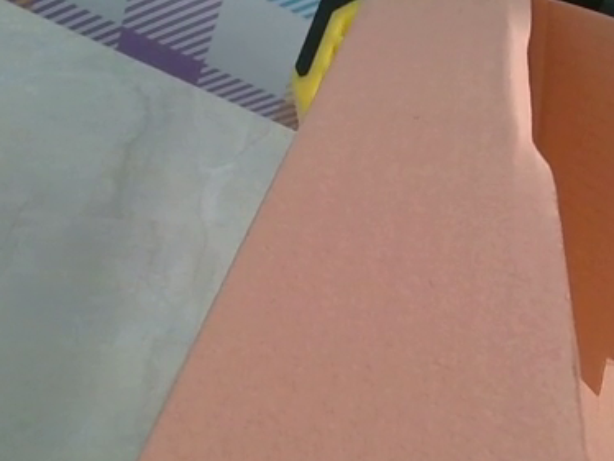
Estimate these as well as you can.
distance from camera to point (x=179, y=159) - 0.534 meters
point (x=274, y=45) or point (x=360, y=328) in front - Point (x=360, y=328)
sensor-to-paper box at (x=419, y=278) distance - 0.074 meters
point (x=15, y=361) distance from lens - 0.347 meters
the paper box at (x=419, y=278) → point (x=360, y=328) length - 0.011 meters
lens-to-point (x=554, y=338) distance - 0.064 meters
